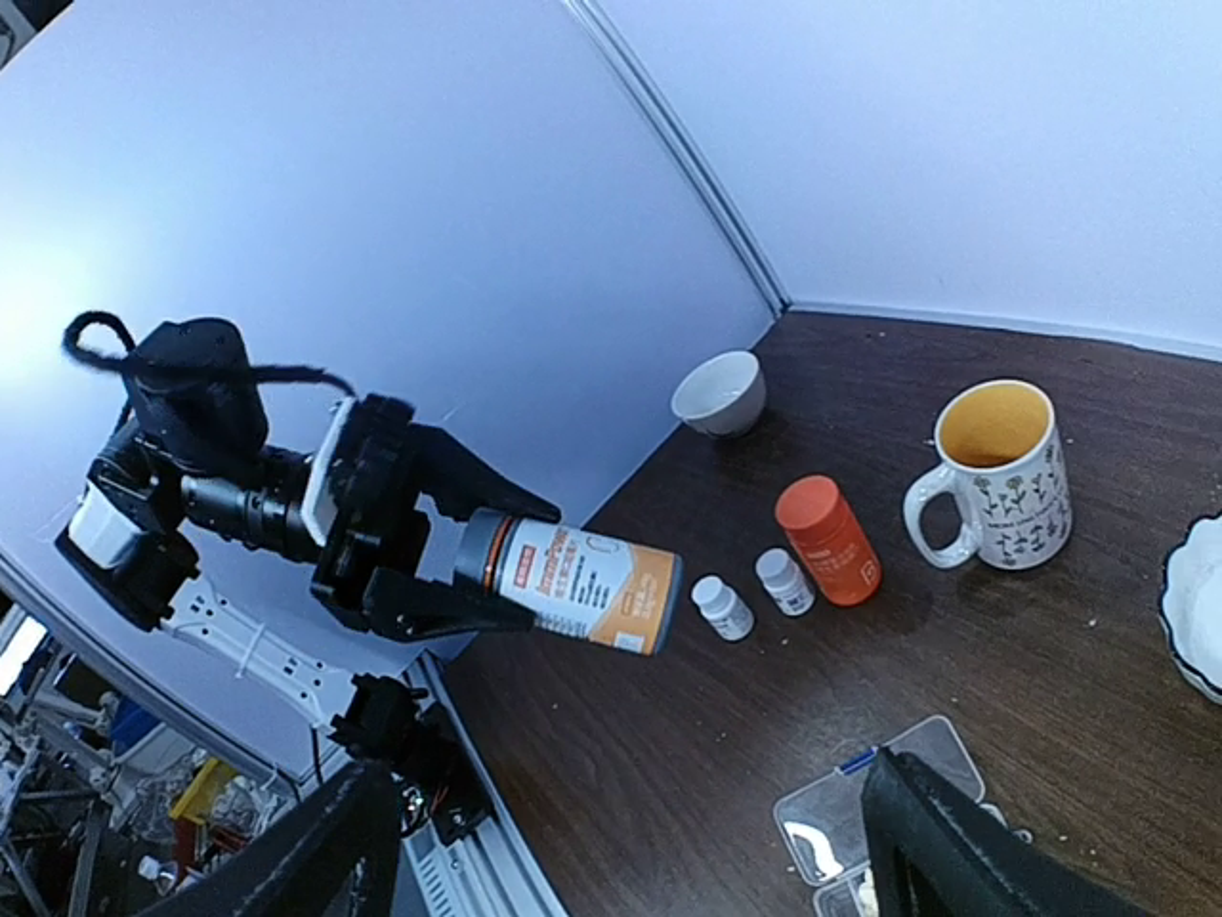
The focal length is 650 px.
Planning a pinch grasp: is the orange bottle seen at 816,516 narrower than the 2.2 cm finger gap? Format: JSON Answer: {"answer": false}
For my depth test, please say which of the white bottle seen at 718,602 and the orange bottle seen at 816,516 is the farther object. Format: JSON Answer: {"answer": "white bottle"}
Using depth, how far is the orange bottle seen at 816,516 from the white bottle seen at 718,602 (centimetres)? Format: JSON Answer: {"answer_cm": 12.3}
